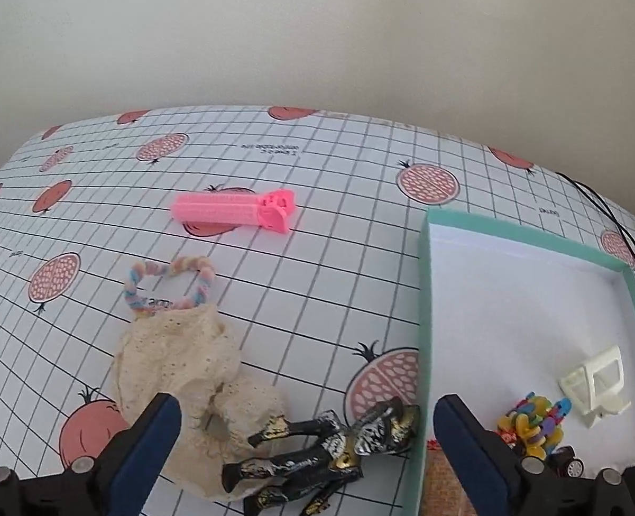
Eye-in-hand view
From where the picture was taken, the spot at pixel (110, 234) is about 27 cm away.
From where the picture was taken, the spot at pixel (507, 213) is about 28 cm away.
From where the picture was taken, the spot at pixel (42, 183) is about 36 cm away.
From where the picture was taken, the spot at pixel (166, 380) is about 14 cm away.
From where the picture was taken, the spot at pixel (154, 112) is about 45 cm away.
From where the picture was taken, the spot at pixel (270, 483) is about 13 cm away.
